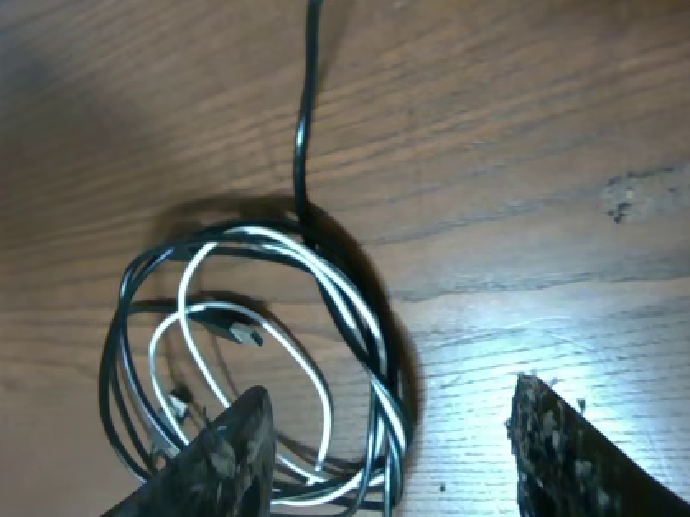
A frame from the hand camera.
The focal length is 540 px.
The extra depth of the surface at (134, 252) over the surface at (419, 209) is 8 cm.
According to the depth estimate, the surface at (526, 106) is 19 cm from the camera.
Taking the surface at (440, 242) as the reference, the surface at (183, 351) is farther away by 8 cm.
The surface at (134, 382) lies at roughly 31 cm from the camera.
